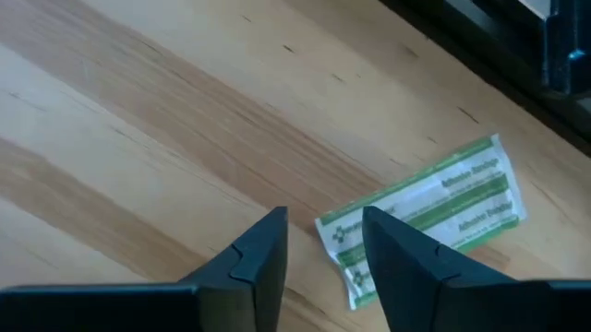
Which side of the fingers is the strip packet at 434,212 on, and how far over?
1.8 inches right
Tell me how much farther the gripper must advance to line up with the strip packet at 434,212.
roughly 0.7 inches
